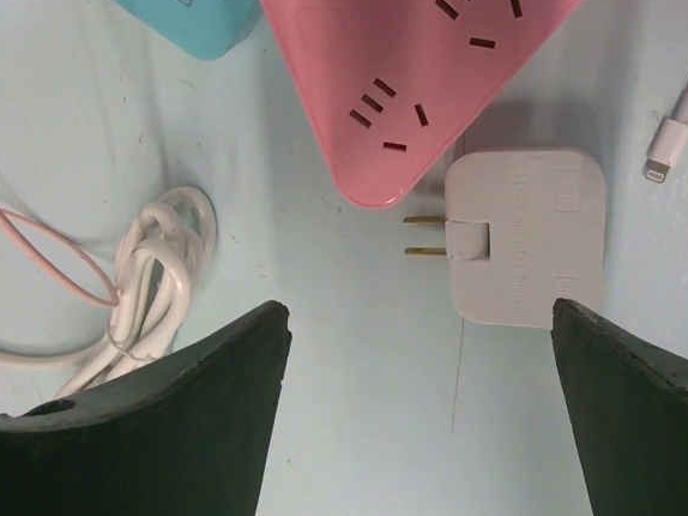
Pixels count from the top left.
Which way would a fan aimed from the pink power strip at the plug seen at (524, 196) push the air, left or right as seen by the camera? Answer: Right.
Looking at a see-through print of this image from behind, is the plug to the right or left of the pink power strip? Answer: Left.
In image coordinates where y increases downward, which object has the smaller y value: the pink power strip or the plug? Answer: The pink power strip.
